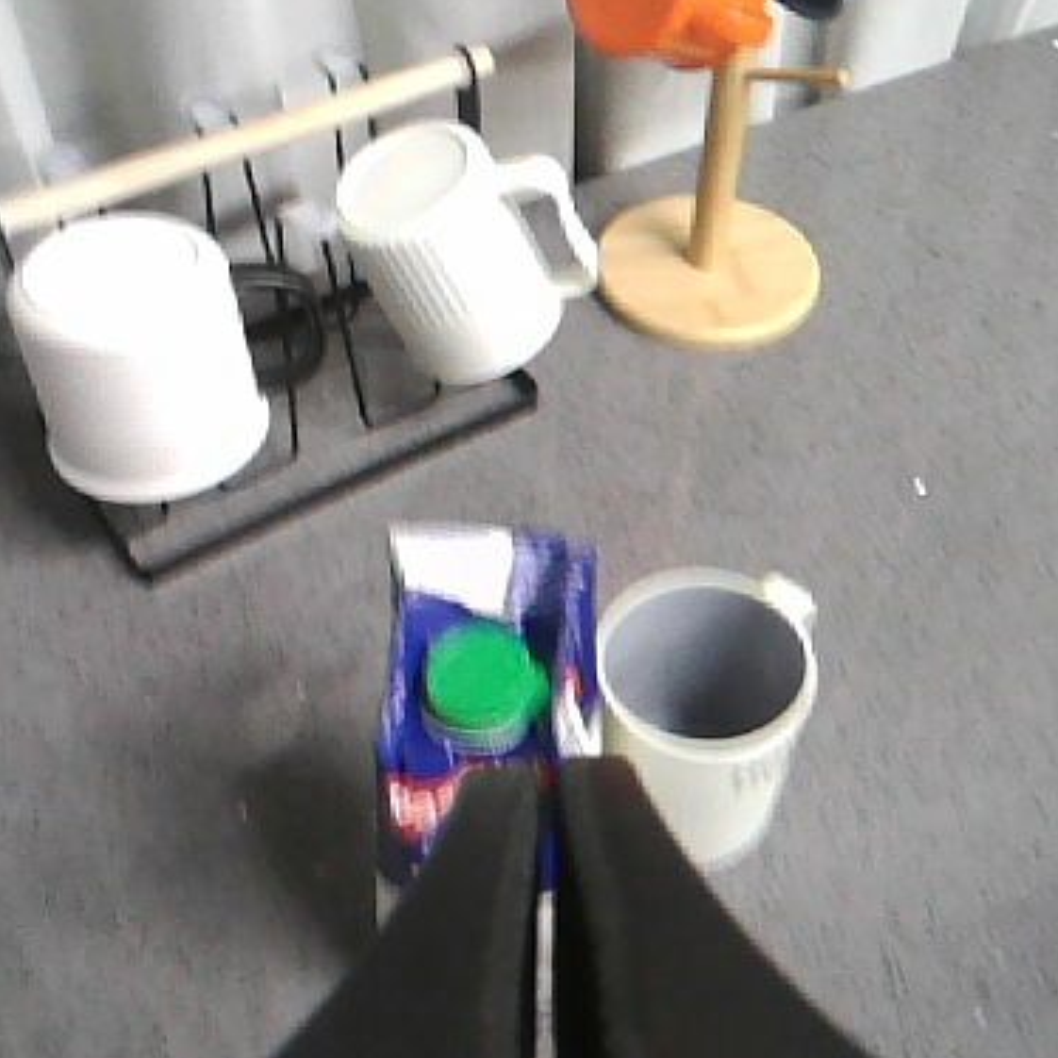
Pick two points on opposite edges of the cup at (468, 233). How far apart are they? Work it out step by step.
Actual size ≈ 12.0 cm
Endpoints: (414, 126), (531, 359)
Size in the image = √((531 − 414)² + (359 − 126)²) = 261 px
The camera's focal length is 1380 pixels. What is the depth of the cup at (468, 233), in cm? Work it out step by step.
Distance from the camera = focal length × actual size / size in the image = 1380 × 12.0 / 261 = 63.4 cm
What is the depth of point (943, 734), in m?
0.60
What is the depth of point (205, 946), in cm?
54.3
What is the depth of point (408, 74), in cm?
62.7
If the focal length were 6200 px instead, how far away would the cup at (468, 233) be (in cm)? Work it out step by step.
Distance from the camera = focal length × actual size / size in the image = 6200 × 12.0 / 261 = 285.1 cm
